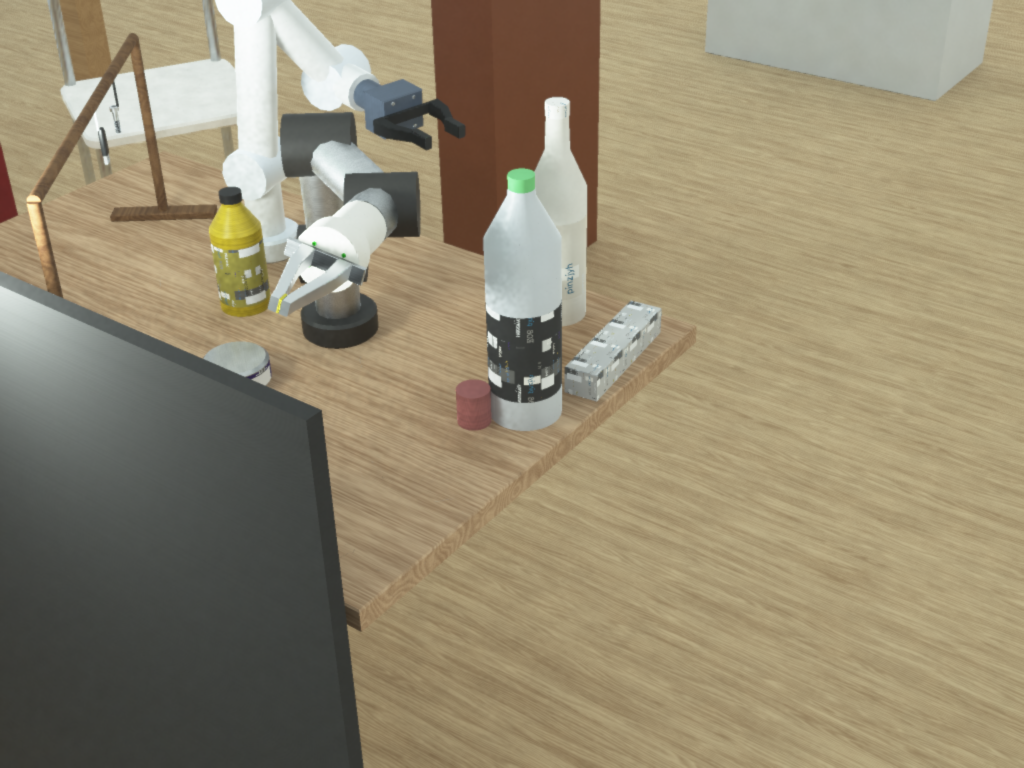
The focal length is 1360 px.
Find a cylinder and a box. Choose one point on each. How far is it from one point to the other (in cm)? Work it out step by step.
Cylinder: at (473, 404), depth ≈ 159.7 cm
Box: at (612, 351), depth ≈ 168.8 cm
Offset in the image plane ≈ 18.2 cm
Depth offset = 168.8 - 159.7 = 9.1 cm
Total distance = √(offset in the image plane² + depth offset²) = √(18.2² + 9.1²) = 20.3 cm
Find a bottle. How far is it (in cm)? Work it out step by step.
Position in the image: (239, 257)
Edge pixels: (228, 187), (248, 315)
Apparent size = √((248 - 228)² + (315 - 187)²) = 130 px
Real size ≈ 17.7 cm
Distance = focal length · real size / apparent size = 1360 · 17.7 / 130 = 185.2 cm
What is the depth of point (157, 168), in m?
2.07
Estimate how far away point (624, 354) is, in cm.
170.3
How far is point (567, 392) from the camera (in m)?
1.68
